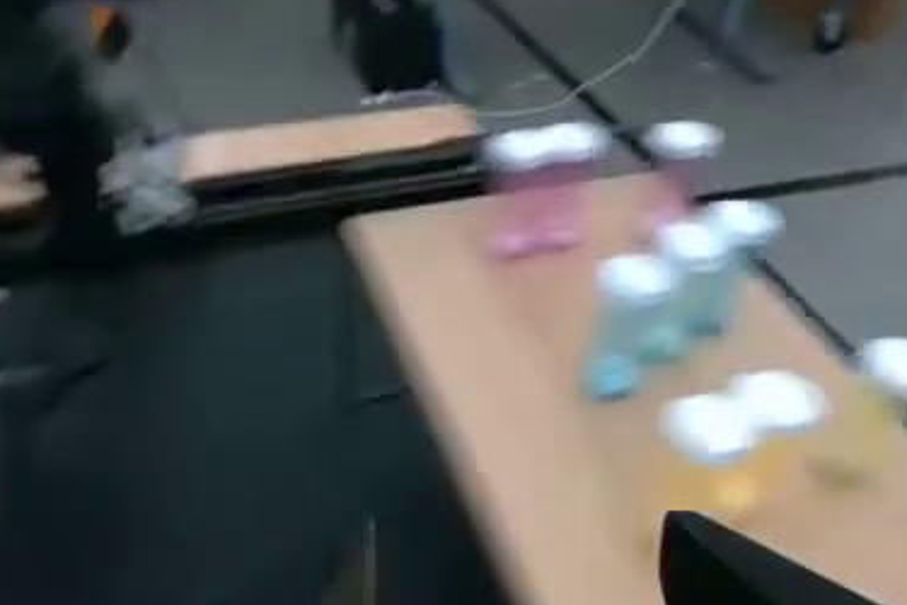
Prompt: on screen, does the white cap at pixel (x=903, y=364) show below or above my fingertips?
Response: Above.

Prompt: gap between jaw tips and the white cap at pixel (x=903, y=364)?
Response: 0.234m.

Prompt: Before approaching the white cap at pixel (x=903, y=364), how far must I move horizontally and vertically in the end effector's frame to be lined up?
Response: Right 0.156m, then down 0.028m.

